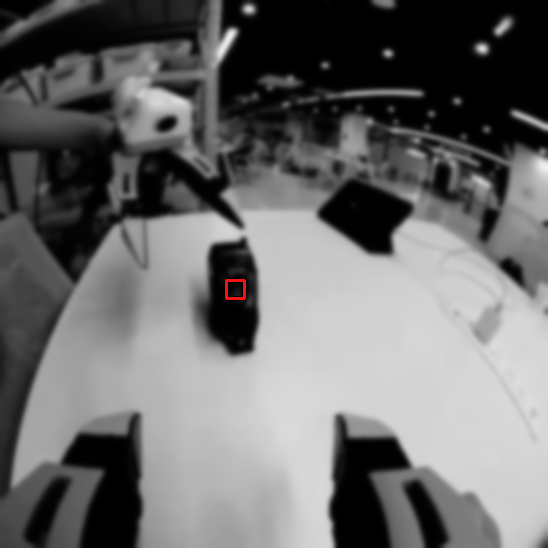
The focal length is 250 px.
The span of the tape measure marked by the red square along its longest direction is 11.2 centimeters.
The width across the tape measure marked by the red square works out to 4.8 centimeters.
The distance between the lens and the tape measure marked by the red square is 23.3 centimeters.
